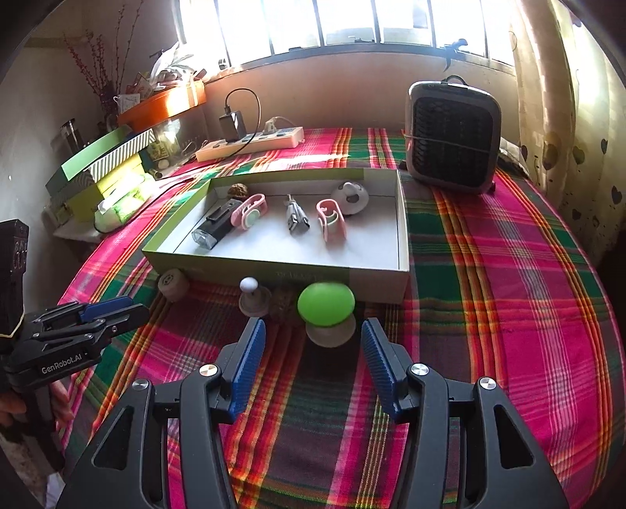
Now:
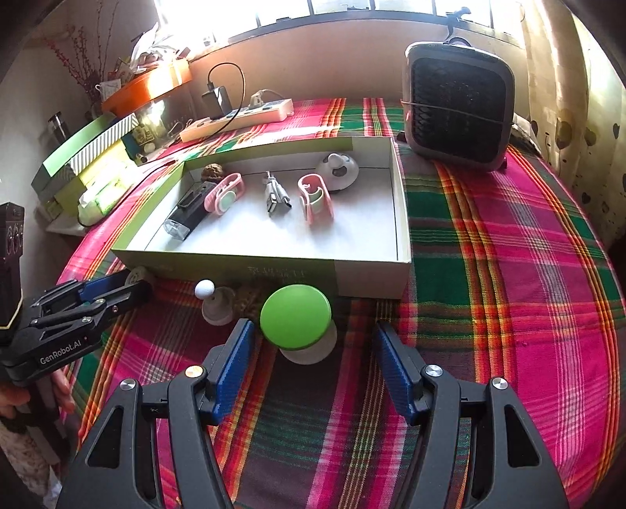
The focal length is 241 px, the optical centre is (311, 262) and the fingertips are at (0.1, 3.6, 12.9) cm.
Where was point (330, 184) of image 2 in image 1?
[344, 208]
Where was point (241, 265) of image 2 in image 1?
[270, 270]
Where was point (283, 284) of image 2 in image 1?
[308, 283]
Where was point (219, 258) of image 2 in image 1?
[251, 263]
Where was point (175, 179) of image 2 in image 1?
[201, 195]
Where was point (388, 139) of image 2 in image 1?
[394, 172]
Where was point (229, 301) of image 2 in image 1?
[265, 297]
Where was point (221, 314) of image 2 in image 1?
[258, 309]
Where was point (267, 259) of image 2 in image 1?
[292, 265]
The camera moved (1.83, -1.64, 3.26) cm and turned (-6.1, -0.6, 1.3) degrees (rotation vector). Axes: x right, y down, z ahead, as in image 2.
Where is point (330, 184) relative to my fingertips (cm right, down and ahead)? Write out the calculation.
Same point in image 1: (344, 208)
Lens distortion: small
Without the rotation = (344, 208) rotated by (6.1, 0.6, -1.3) degrees = (346, 179)
Disparity in x = 346 - 330 = 16 px
Pixels from centre = 346 - 311 = 35 px
Depth = (focal length * move right - pixels from centre * move ahead) / disparity = (241 * 1.83 - 35 * 3.26) / 16 = (441.03 - 114.1) / 16 = 326.93 / 16 = 20.4 cm
Right of the camera ~ 1.7 cm
Down from the camera ~ -6.9 cm
Offset = (right, down, depth) - fingertips = (1.7, -6.9, 20.4) - (0.1, 3.6, 12.9) = (1.6, -10.5, 7.5) cm
Between the fingers? no
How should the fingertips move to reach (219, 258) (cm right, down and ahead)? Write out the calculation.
Same point in image 1: (251, 263)
Lens distortion: too large to triangulate
Estimated depth ~ 13.6 cm
Right of the camera ~ -5.5 cm
Down from the camera ~ -0.3 cm
Offset = (right, down, depth) - fingertips = (-5.5, -0.3, 13.6) - (0.1, 3.6, 12.9) = (-5.6, -3.9, 0.7) cm
Between the fingers? no
